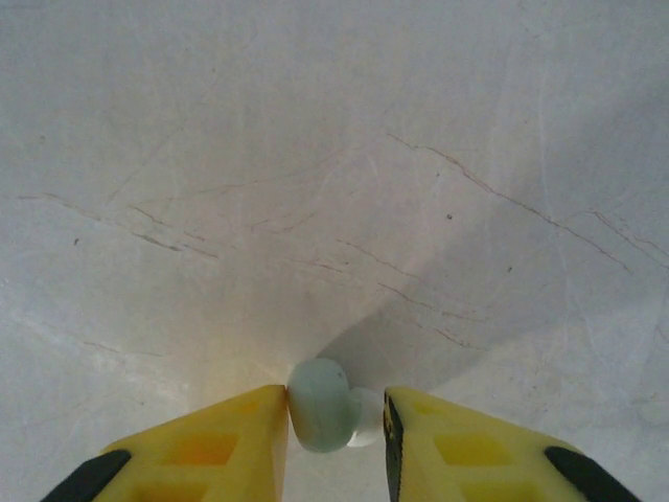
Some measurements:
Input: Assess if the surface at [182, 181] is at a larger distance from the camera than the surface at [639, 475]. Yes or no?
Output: no
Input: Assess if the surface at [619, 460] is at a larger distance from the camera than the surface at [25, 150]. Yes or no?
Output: yes
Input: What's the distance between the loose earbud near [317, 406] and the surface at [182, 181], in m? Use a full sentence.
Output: The distance separating the loose earbud near [317, 406] and the surface at [182, 181] is roughly 0.055m.
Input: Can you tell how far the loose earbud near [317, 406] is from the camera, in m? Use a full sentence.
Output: The distance from the camera to the loose earbud near [317, 406] is 0.087m.
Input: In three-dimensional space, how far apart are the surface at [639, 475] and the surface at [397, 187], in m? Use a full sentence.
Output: In the real scene, the surface at [639, 475] and the surface at [397, 187] are separated by 0.118m, point to point.
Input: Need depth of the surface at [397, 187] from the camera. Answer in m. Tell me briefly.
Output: The surface at [397, 187] is at a depth of 0.091m.
